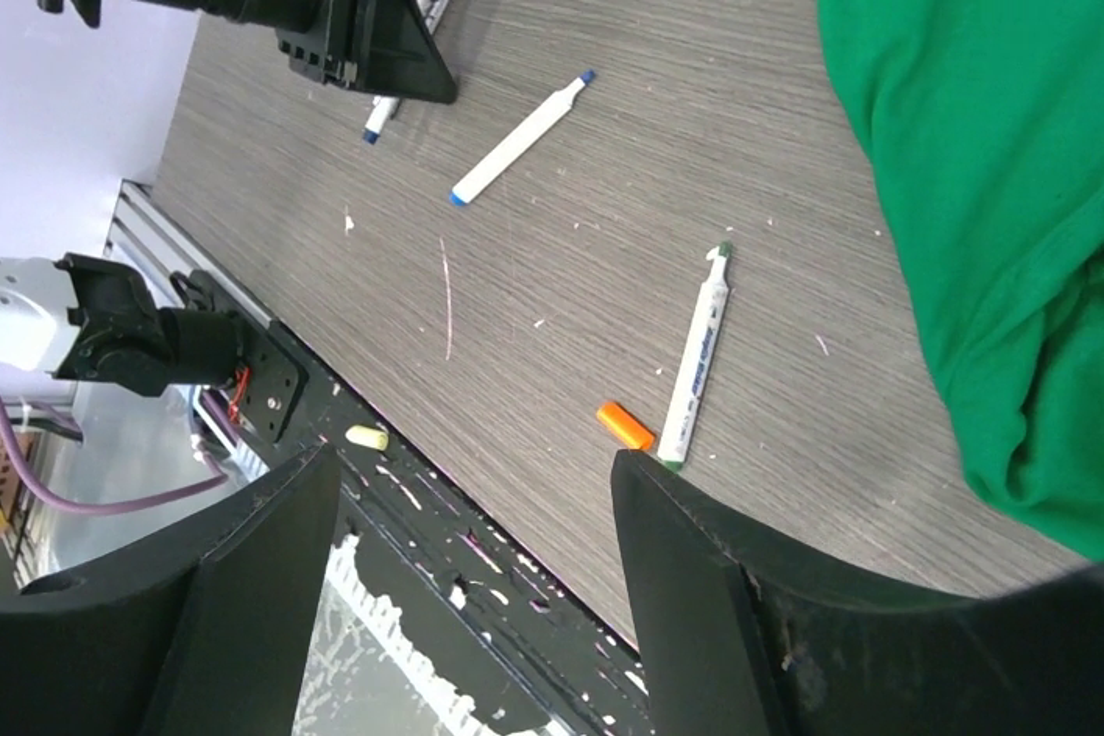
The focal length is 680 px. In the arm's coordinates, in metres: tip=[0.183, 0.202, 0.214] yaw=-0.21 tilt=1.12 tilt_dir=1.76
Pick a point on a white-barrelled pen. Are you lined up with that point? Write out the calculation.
White-barrelled pen: at (559, 102)
Where the gripper would land if it went straight down: (758, 456)
Offset right in the picture ~ -0.094 m
Offset up in the picture ~ 0.196 m
Picture right, in the arm's axes = (cos(yaw), sin(yaw)) = (cos(-0.21), sin(-0.21)) = (0.978, -0.208)
Picture up, in the arm's axes = (-sin(yaw), cos(yaw)) = (0.208, 0.978)
Move = offset right * picture right + offset up * picture up = -0.094 * (0.978, -0.208) + 0.196 * (0.208, 0.978) = (-0.051, 0.211) m
Goal = tip + move = (0.183, 0.202) + (-0.051, 0.211) = (0.132, 0.413) m
Distance to move = sqrt((-0.051)**2 + 0.211**2) = 0.217 m
Lined up (within 0.02 m)? 0.217 >= 0.02, so no
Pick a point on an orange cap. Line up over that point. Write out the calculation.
Orange cap: at (627, 429)
Where the gripper would land if it went straight down: (758, 456)
Offset right in the picture ~ -0.060 m
Offset up in the picture ~ 0.014 m
Picture right, in the arm's axes = (cos(yaw), sin(yaw)) = (cos(-0.21), sin(-0.21)) = (0.978, -0.208)
Picture up, in the arm's axes = (-sin(yaw), cos(yaw)) = (0.208, 0.978)
Move = offset right * picture right + offset up * picture up = -0.060 * (0.978, -0.208) + 0.014 * (0.208, 0.978) = (-0.056, 0.026) m
Goal = tip + move = (0.183, 0.202) + (-0.056, 0.026) = (0.127, 0.228) m
Distance to move = sqrt((-0.056)**2 + 0.026**2) = 0.062 m
Already lined up (within 0.02 m)? 0.062 >= 0.02, so no
